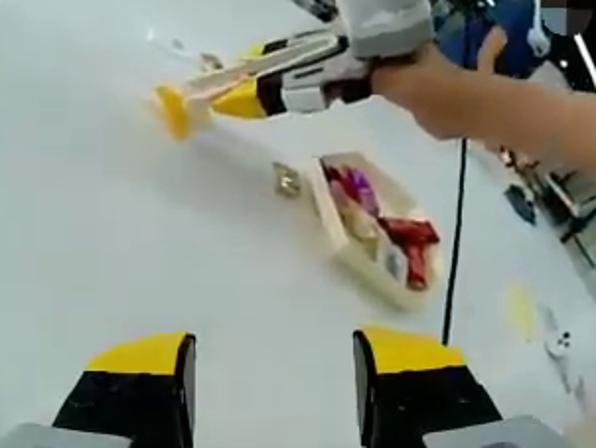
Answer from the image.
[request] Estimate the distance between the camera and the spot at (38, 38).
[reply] around 11.5 inches
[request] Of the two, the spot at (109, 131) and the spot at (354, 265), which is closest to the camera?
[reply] the spot at (109, 131)
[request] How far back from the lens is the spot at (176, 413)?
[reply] around 3.0 inches
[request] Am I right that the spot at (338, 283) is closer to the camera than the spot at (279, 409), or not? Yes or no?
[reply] no
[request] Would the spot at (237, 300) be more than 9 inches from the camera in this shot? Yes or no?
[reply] yes
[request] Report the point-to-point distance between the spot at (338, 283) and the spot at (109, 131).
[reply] around 9.5 inches
